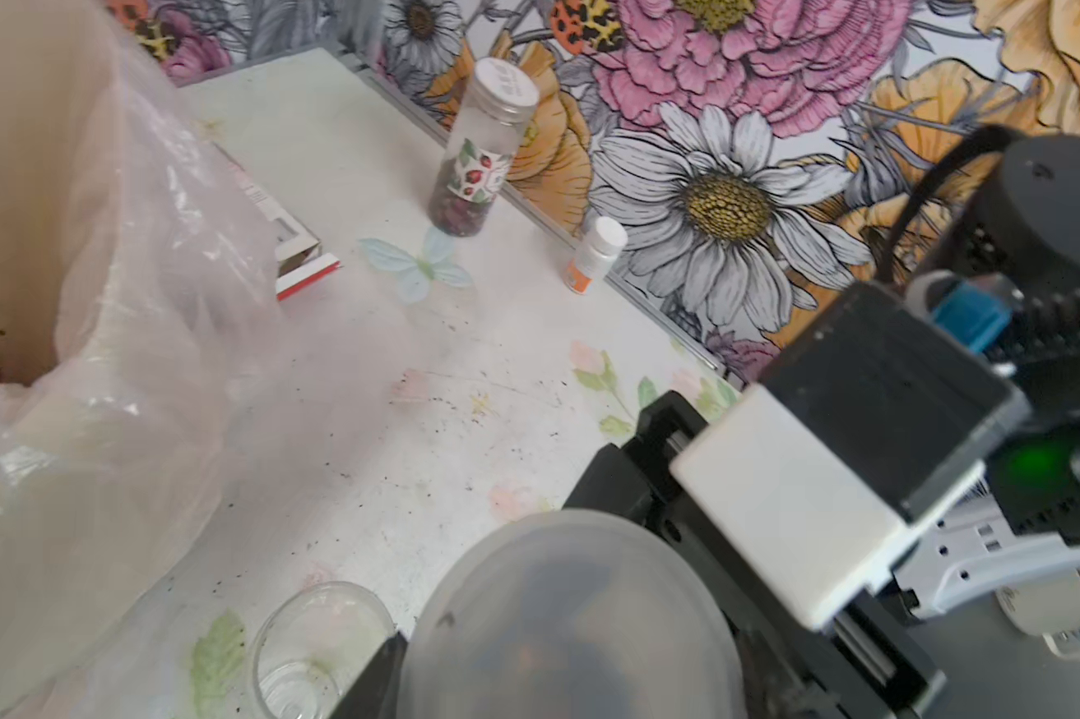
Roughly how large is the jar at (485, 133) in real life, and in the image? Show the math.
Real size ≈ 17.5 cm
Edges: (444, 231), (514, 65)
Apparent size = √((514 − 444)² + (231 − 65)²) = 180 px
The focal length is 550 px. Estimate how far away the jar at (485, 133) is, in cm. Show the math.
Depth = focal length × real size ÷ apparent size = 550 × 17.5 ÷ 180 = 53.5 cm
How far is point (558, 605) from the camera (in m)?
0.092
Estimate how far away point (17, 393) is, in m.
0.133
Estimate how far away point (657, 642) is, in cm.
9.1
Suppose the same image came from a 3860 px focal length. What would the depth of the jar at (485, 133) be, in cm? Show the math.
Depth = focal length × real size ÷ apparent size = 3860 × 17.5 ÷ 180 = 375.3 cm
